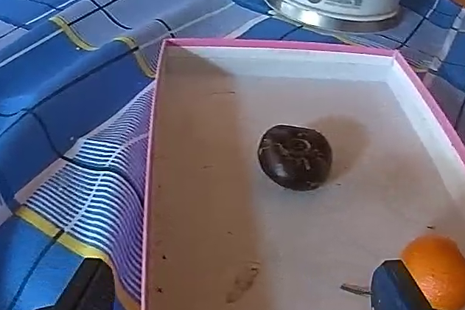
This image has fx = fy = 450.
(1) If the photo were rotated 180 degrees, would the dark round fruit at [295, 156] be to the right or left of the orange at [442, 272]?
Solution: right
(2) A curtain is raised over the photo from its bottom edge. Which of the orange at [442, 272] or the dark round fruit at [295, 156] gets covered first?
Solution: the orange
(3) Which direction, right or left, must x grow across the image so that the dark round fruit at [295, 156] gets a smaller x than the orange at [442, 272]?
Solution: right
